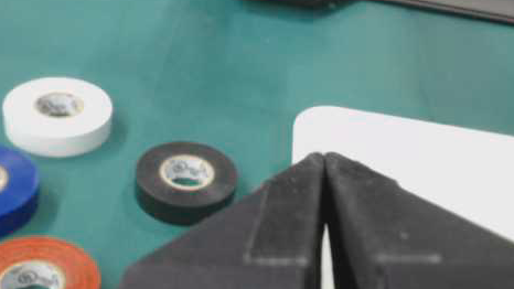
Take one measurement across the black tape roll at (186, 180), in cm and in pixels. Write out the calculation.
Physical size ~ 6.8 cm
Edges: (136, 183), (236, 183)
Size in the image = 236 - 136 = 100 px
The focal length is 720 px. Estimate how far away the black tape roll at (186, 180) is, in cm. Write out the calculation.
Distance = focal length * physical size / size in the image = 720 * 6.8 / 100 = 49.0 cm
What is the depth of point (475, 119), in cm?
66.5
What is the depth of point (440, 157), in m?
0.554
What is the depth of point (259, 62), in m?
0.675
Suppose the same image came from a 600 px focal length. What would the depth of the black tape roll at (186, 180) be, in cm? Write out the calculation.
Distance = focal length * physical size / size in the image = 600 * 6.8 / 100 = 40.8 cm
